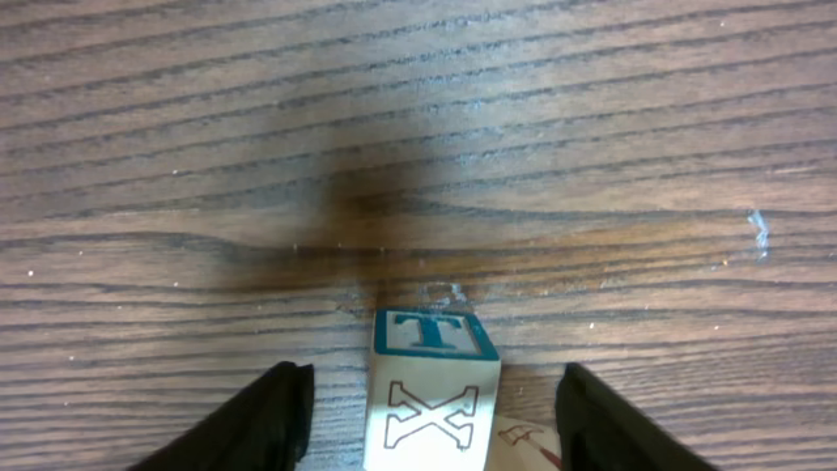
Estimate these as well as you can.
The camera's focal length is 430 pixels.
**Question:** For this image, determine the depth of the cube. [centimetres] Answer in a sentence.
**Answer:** From the viewpoint of this photo, the cube is 8.9cm away.

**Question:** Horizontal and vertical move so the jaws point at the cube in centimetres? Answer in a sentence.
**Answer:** The planar move that aligns the end effector with the cube is 0.4cm right and 0.8cm up.

